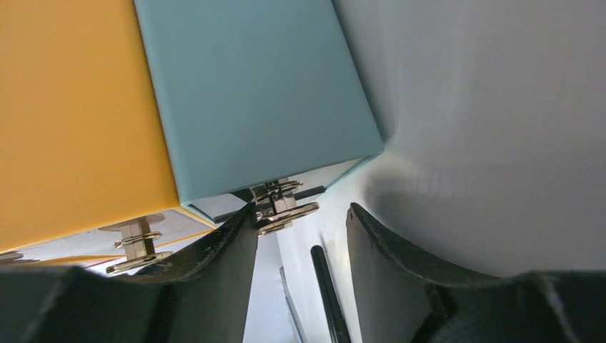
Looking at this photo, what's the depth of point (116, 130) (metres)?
roughly 0.096 meters

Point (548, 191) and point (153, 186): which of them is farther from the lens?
point (153, 186)

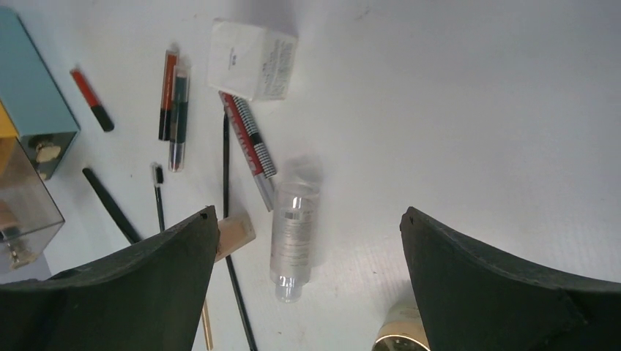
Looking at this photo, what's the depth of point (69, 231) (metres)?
roughly 0.574 meters

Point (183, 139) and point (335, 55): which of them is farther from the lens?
point (183, 139)

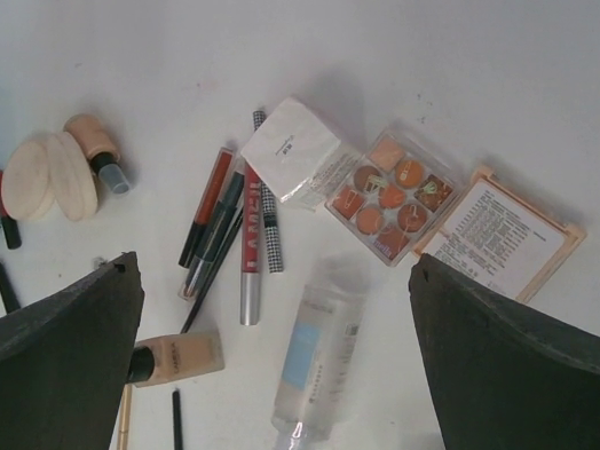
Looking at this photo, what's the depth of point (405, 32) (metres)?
roughly 0.344 meters

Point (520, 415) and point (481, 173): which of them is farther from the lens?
point (481, 173)

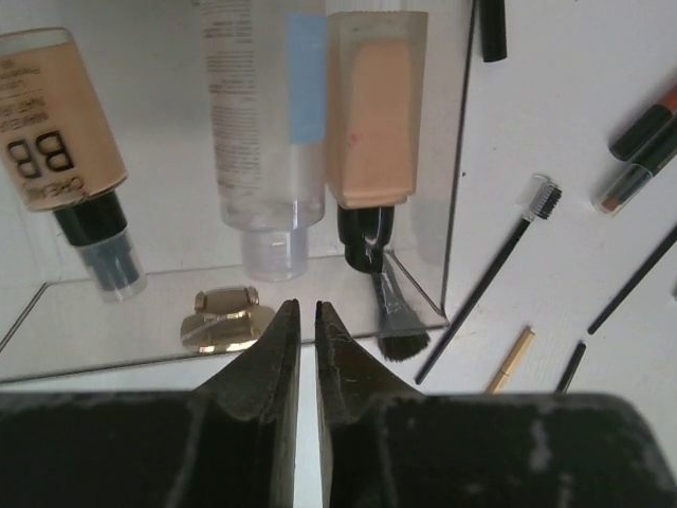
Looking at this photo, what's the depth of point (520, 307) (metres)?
roughly 0.357 meters

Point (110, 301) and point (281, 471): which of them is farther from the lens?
point (110, 301)

